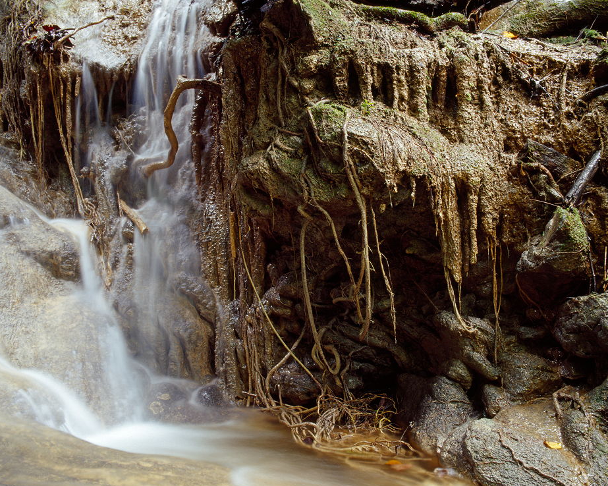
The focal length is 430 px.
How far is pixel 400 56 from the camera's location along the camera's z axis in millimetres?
4010

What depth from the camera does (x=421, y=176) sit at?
373 cm

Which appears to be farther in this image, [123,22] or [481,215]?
[123,22]

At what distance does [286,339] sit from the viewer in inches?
198

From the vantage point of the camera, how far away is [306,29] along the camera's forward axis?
13.1 feet

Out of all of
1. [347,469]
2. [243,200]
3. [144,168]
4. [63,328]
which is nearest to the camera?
[347,469]

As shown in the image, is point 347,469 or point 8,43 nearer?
point 347,469

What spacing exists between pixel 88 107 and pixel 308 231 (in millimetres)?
4956

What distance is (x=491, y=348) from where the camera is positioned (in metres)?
3.96

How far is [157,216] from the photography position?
6366 millimetres

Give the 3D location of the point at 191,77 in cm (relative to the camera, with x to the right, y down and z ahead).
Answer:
(-174, -256, 667)

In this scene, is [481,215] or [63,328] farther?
[63,328]

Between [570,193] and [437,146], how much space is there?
1259mm

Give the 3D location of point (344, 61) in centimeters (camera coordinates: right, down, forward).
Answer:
(37, -166, 391)

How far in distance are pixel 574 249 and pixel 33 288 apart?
5961 millimetres

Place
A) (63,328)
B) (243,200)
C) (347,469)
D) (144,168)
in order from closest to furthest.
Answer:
(347,469) < (243,200) < (63,328) < (144,168)

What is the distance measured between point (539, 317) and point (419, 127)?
6.80 ft

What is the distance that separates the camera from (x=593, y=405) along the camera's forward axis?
326 centimetres

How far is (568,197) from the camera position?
12.4ft

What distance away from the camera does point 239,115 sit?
15.7ft

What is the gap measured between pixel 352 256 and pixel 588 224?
2189 millimetres

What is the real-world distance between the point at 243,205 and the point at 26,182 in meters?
4.41

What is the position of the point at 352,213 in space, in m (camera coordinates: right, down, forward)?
(0.46, -0.29, 4.11)
